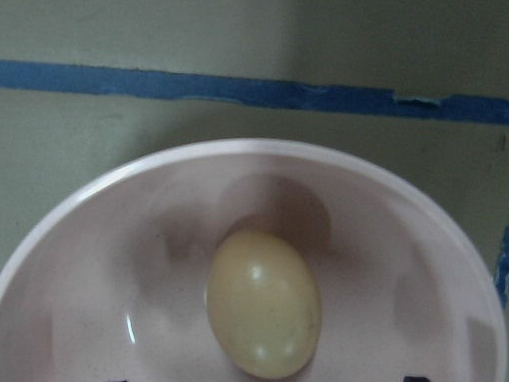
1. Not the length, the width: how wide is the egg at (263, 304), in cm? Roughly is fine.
I'd say 4 centimeters.
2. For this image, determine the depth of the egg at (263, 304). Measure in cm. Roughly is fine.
It's about 16 centimeters away.
